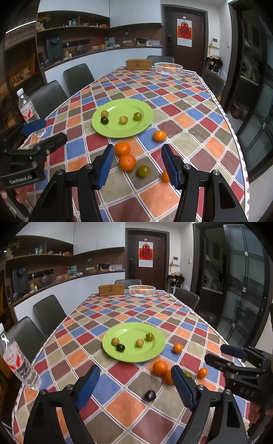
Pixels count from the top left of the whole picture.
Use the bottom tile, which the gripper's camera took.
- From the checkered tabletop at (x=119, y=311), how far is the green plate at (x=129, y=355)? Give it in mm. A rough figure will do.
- They're about 382 mm apart.
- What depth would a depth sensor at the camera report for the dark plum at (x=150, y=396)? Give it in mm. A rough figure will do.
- I'd estimate 201 mm.
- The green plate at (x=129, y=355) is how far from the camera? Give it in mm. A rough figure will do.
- About 315 mm.
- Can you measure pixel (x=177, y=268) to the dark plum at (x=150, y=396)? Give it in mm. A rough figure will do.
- Roughly 2584 mm in a straight line.
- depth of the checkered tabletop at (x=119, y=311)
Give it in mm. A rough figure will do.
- Roughly 619 mm.
